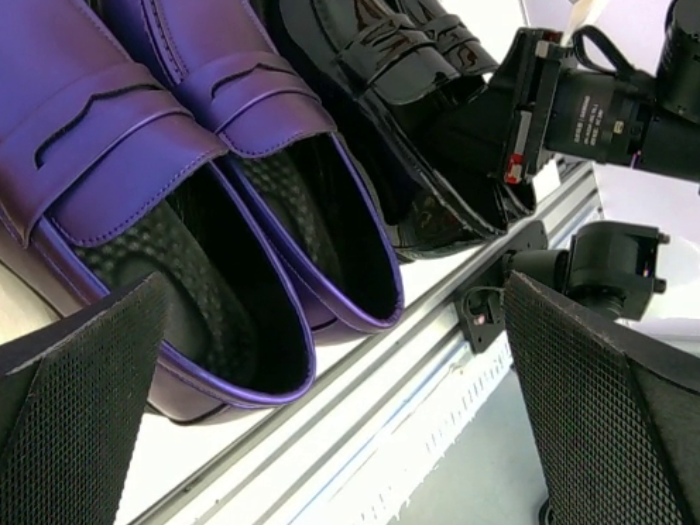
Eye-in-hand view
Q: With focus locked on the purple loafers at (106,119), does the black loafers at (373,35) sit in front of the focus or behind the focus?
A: behind the focus
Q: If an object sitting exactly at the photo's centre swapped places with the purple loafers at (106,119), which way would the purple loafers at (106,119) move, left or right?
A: right
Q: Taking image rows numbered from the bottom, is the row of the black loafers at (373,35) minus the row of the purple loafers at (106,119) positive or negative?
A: positive
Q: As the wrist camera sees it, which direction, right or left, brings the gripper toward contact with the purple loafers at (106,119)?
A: left
